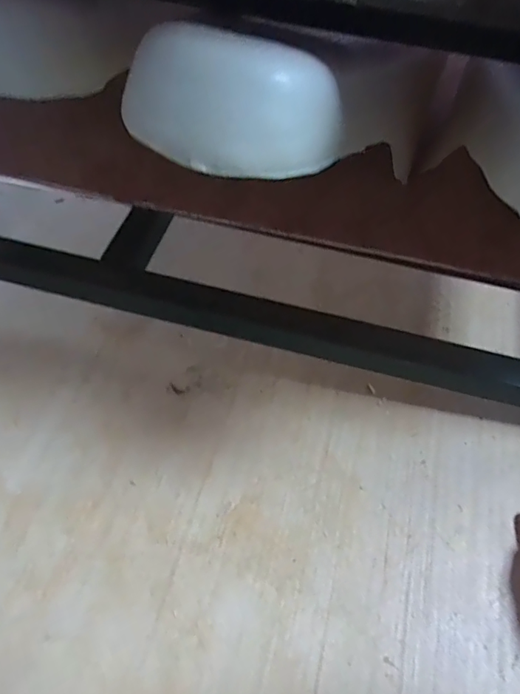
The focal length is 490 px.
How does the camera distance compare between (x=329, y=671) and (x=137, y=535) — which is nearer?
(x=329, y=671)

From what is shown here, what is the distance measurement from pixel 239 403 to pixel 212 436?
2.19 inches

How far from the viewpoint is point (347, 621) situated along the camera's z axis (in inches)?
19.01

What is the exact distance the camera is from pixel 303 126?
9.85 inches

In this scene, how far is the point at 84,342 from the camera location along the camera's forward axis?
69.3cm

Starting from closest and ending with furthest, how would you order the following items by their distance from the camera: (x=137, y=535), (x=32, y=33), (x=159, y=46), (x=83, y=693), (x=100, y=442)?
(x=159, y=46)
(x=32, y=33)
(x=83, y=693)
(x=137, y=535)
(x=100, y=442)

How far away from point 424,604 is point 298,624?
5.06 inches

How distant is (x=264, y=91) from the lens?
23.6 centimetres

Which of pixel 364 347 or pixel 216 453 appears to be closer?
pixel 364 347

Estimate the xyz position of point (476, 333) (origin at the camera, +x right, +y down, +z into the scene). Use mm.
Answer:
(291, -18, 657)

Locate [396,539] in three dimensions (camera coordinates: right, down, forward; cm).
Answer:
(14.6, 20.6, 52.3)

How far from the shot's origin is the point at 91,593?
50.6cm

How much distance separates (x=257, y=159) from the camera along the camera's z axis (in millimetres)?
246

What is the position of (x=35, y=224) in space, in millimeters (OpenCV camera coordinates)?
(-396, -216, 863)

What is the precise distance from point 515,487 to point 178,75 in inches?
21.10

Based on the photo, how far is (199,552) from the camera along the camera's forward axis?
20.71 inches

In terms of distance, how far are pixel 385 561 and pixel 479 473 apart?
15.0cm

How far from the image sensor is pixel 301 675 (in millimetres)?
461

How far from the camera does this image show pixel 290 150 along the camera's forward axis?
251 mm

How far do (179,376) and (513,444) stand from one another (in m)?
0.419

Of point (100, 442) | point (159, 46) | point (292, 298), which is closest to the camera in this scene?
point (159, 46)

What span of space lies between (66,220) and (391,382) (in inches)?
24.49

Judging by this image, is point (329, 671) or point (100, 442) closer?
point (329, 671)
